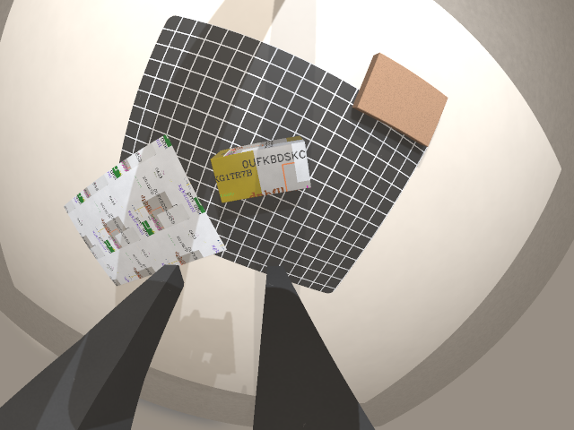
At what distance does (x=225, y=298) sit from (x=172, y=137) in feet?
1.019

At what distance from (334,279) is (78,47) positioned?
630 millimetres

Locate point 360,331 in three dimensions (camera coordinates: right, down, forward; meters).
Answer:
(0.174, 0.276, 0.513)

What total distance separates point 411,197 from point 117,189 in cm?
49.6

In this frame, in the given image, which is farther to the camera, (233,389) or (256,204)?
(233,389)

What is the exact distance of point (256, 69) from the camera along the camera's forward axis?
0.919ft

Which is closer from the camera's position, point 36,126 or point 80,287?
point 36,126

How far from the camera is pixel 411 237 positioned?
40.5 centimetres

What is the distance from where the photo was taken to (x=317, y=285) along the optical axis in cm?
43.8

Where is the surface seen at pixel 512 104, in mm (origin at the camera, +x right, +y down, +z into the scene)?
(447, -220, 293)

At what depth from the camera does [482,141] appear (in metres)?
0.329

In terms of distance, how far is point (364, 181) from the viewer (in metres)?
0.355

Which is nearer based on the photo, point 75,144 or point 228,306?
point 75,144

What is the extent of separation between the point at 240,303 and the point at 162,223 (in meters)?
0.215

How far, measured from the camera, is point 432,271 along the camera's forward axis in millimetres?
448

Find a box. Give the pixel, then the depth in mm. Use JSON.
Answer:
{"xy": [261, 169], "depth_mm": 279}

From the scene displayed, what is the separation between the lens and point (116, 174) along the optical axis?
0.327 meters

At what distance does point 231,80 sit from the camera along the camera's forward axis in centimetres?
28.5
